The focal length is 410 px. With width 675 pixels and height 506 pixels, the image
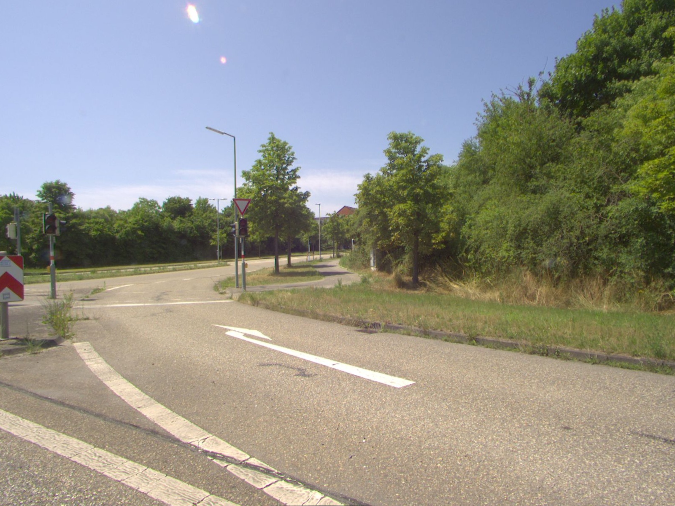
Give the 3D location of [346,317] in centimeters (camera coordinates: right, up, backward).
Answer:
(21, -147, -980)

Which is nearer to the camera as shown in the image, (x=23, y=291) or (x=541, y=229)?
(x=23, y=291)

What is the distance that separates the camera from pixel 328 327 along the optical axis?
9251mm

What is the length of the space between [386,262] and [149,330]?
1663 centimetres

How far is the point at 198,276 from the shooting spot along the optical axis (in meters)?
30.5

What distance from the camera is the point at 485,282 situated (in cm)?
1545

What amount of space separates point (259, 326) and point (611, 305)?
9791 millimetres

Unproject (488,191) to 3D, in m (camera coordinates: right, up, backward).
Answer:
(7.52, 2.95, -21.11)

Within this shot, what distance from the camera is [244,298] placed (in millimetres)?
14297

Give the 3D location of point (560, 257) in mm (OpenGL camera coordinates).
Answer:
(7122, -144, -13504)

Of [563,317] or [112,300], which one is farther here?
[112,300]

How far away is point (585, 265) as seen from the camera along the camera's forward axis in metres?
13.0

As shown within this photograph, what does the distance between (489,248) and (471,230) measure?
3.40 feet

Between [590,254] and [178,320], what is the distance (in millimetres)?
13405

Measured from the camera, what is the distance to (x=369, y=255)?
29011 millimetres

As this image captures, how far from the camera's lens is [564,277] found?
12983 mm

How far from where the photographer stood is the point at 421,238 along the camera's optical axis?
667 inches

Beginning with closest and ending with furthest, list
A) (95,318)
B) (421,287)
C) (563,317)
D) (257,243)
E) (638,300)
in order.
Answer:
(563,317) < (95,318) < (638,300) < (421,287) < (257,243)

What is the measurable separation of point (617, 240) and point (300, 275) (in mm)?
17498

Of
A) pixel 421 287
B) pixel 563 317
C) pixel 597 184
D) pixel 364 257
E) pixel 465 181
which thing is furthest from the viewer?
pixel 364 257

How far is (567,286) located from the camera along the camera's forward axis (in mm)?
12937

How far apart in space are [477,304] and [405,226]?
5538mm

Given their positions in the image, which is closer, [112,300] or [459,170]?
[112,300]
